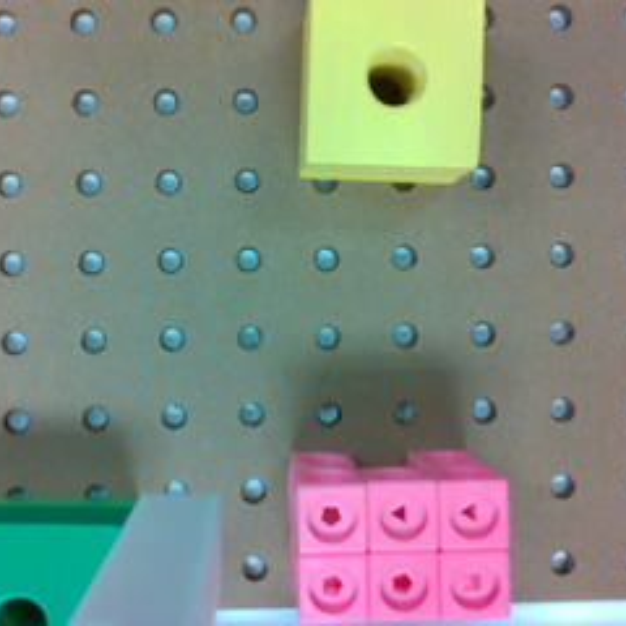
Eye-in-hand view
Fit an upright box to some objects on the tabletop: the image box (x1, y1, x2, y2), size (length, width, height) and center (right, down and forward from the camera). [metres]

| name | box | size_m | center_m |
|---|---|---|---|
| pink cube block | [290, 467, 368, 553] | [0.021, 0.021, 0.041] | [0.003, 0.055, 0.242] |

